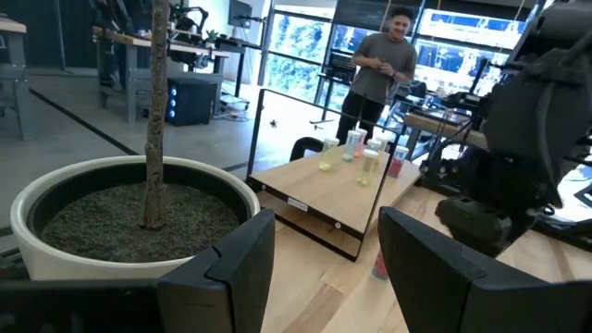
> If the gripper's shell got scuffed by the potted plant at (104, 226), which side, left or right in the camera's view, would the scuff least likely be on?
right
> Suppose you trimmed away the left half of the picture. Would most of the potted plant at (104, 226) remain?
no
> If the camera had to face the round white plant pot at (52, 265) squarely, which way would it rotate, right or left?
left
